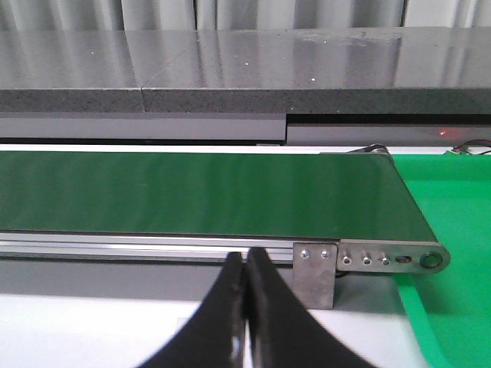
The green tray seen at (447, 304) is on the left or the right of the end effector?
right
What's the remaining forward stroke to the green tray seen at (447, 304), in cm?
15.1
